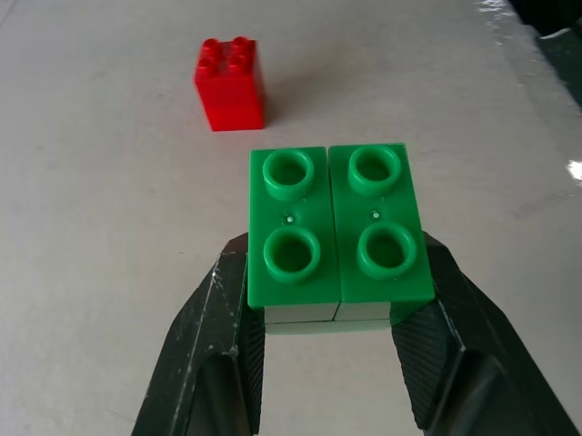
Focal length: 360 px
Of the pair the point at (488, 231) and the point at (127, 138), the one farther out is the point at (127, 138).
The point at (68, 175) is more remote from the camera than the point at (528, 169) by 2.7 centimetres.
The point at (59, 231) sits 18.2 centimetres from the camera.
